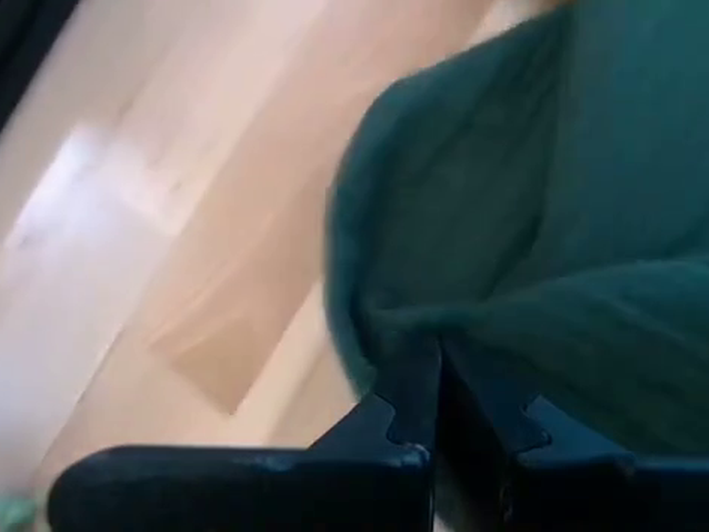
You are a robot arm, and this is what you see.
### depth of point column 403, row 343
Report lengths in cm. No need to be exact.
It's about 10 cm away.

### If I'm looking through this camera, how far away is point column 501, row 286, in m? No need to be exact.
Somewhere near 0.10 m.

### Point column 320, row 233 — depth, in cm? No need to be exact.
About 12 cm from the camera.

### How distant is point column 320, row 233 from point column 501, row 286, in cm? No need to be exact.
~5 cm

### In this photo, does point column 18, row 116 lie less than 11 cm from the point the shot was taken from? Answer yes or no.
No.

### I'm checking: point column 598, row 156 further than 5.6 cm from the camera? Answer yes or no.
Yes.

